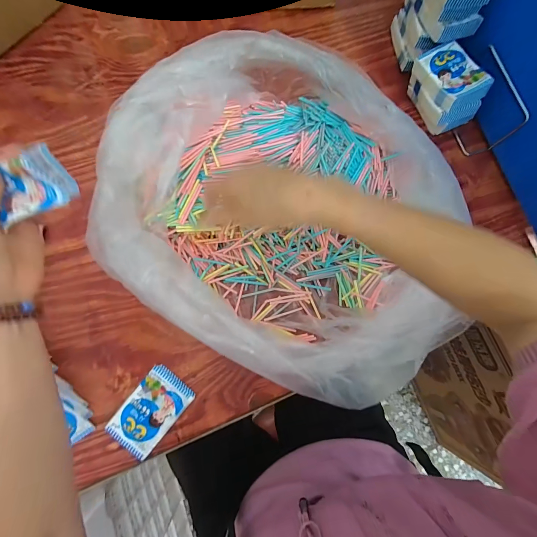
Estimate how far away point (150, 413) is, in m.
0.364
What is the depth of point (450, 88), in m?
0.416
